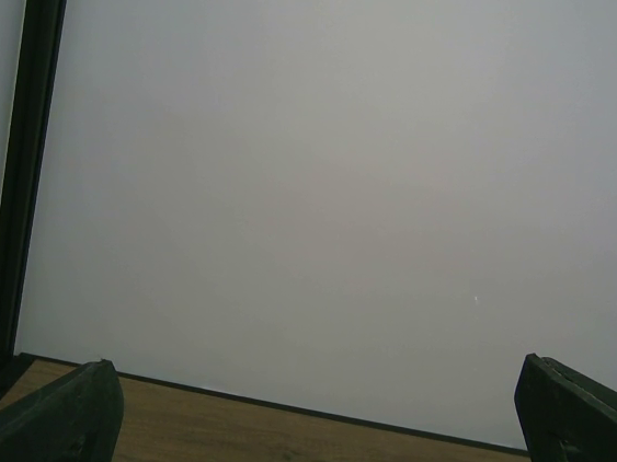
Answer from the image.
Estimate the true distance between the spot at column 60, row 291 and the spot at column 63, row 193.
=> 5.8 inches
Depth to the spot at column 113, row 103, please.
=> 21.9 inches
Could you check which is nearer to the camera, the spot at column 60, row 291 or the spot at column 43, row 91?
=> The spot at column 43, row 91
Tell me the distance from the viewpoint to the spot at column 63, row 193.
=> 23.0 inches
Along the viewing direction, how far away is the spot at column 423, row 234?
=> 25.6 inches
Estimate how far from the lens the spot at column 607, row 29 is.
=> 23.1 inches
